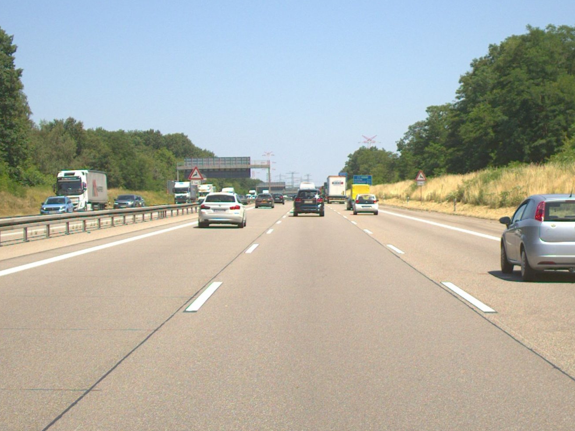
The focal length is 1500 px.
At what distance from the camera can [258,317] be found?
17.8m

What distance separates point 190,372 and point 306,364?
1138 millimetres

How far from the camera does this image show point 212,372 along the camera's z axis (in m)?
12.7

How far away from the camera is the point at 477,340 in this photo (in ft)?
50.5

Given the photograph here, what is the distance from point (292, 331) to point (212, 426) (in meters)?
6.72

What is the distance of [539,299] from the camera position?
20557mm

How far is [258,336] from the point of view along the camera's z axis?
51.3ft

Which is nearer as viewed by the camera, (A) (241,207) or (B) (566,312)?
(B) (566,312)

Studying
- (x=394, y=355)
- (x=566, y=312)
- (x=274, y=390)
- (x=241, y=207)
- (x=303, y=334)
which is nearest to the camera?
(x=274, y=390)

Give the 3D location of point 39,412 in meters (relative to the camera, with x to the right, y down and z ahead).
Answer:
(-1.70, 1.34, 10.35)

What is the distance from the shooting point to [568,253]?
23.3 metres

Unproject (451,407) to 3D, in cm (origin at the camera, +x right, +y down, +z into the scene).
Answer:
(115, 134, 1055)

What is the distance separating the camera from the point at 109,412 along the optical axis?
1018 cm

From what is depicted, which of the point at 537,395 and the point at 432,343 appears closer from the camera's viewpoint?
the point at 537,395

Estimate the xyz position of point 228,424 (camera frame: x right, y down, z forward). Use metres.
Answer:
(-0.38, 1.35, 9.82)

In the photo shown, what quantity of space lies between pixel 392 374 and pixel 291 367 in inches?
37.4

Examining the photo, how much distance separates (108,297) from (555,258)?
728 centimetres

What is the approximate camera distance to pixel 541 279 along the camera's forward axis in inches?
998

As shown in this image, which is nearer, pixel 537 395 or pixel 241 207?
pixel 537 395

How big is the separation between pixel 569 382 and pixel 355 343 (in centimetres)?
340

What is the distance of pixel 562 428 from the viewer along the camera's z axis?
9696 millimetres

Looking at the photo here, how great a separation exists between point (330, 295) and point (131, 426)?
11822 mm

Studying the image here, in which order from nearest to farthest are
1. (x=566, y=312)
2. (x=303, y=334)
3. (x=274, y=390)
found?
(x=274, y=390), (x=303, y=334), (x=566, y=312)
